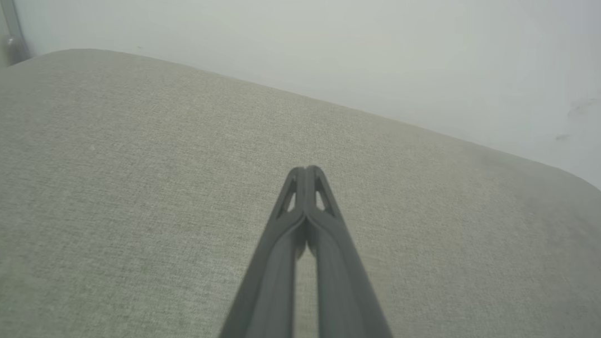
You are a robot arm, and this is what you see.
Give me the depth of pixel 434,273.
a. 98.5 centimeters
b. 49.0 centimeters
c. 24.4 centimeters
c.

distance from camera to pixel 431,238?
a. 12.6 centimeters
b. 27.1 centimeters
b.

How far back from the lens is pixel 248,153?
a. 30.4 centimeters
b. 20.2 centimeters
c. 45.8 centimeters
a.

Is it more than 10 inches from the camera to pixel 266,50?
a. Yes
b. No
a.

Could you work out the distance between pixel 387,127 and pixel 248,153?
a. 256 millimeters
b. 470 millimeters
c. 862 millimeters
a.

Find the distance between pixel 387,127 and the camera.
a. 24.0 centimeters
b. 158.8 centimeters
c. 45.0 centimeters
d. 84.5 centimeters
c.

